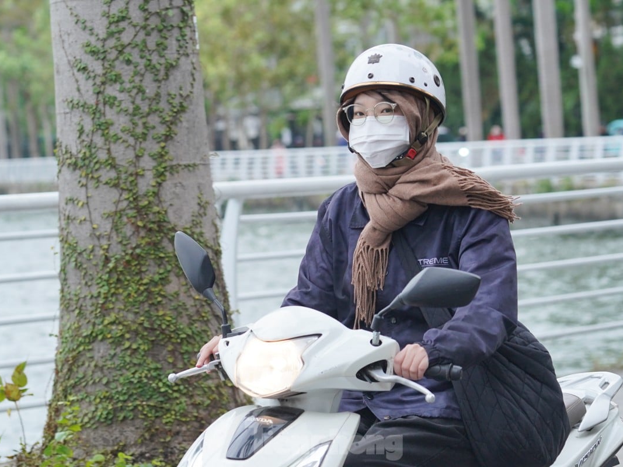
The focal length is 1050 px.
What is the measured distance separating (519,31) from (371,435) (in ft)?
181

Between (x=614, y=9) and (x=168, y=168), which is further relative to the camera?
(x=614, y=9)

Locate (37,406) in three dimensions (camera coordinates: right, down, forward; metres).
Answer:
(-1.33, 0.84, 5.08)

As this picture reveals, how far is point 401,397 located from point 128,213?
6.25ft

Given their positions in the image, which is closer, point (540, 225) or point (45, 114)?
point (540, 225)

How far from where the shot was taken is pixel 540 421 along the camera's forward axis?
2.62 m

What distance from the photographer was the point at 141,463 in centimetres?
420

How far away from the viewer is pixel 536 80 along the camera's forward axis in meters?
53.5

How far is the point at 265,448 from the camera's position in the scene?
2.20m

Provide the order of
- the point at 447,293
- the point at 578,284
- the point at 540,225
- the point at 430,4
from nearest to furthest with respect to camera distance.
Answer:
the point at 447,293 → the point at 578,284 → the point at 540,225 → the point at 430,4

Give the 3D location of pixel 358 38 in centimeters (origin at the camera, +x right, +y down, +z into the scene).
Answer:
(228, -954, 5107)

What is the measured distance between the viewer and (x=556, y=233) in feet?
21.9

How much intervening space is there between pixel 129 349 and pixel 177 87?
108 centimetres

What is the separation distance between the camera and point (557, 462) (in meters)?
2.78

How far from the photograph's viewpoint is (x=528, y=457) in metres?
2.59

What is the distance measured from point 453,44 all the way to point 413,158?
42.3 metres

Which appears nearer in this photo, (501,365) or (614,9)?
(501,365)

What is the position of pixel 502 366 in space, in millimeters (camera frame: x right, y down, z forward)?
(482, 337, 2637)

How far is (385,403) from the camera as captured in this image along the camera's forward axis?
8.70 ft

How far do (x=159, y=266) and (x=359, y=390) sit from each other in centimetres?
212

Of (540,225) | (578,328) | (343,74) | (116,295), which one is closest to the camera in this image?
(116,295)

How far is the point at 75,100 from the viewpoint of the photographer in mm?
4215

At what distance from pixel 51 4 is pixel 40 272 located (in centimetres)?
170
